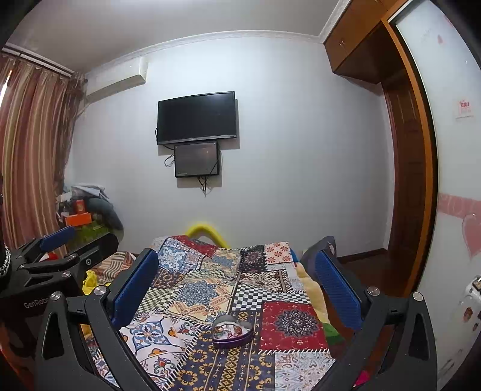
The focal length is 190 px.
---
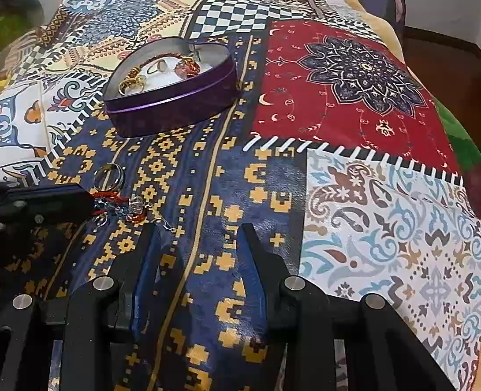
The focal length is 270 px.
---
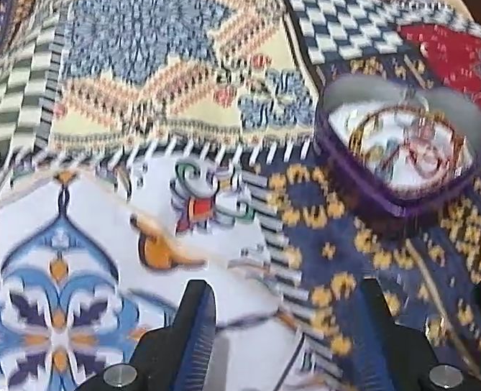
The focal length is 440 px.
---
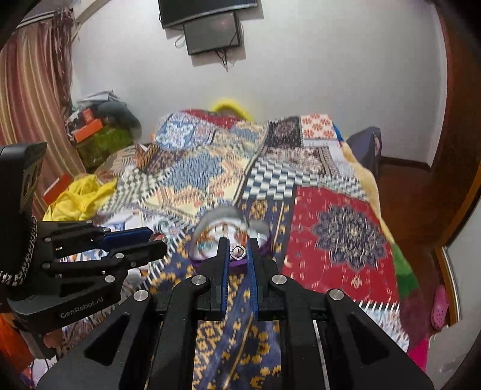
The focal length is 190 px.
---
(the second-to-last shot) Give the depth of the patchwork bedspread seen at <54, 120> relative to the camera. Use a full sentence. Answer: The patchwork bedspread seen at <54, 120> sits 0.8 feet from the camera.
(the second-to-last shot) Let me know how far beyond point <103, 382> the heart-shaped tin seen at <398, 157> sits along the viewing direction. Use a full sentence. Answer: The heart-shaped tin seen at <398, 157> sits deeper in the scene than point <103, 382>, by 0.5 feet.
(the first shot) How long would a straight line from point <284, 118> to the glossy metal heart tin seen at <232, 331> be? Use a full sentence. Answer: The real-world distance between point <284, 118> and the glossy metal heart tin seen at <232, 331> is approximately 5.4 feet.
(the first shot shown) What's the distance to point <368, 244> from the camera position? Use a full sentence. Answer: The camera's distance to point <368, 244> comes out to 5.4 feet.
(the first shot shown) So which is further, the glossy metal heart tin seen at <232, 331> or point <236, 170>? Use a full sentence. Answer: Of the glossy metal heart tin seen at <232, 331> and point <236, 170>, the one sitting further away is point <236, 170>.
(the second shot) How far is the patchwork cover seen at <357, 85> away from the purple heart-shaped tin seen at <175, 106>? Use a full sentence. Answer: The purple heart-shaped tin seen at <175, 106> lies at a distance from the patchwork cover seen at <357, 85> of about 0.5 feet.
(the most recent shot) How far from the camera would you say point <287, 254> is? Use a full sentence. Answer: Measured from the camera, point <287, 254> is 0.7 feet away.
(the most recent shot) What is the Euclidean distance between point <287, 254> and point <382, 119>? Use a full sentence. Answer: The real-world distance between point <287, 254> and point <382, 119> is approximately 5.3 feet.
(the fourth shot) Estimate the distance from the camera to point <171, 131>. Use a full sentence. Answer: Looking through the camera, point <171, 131> is about 2.1 feet away.
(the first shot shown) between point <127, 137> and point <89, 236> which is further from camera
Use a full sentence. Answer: Comparing point <127, 137> with point <89, 236>, the object at greater depth is point <127, 137>.
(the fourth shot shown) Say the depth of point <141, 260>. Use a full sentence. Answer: Looking through the camera, point <141, 260> is about 0.4 feet away.
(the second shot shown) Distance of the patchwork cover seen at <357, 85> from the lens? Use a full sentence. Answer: The patchwork cover seen at <357, 85> has a depth from the camera of 0.6 feet.
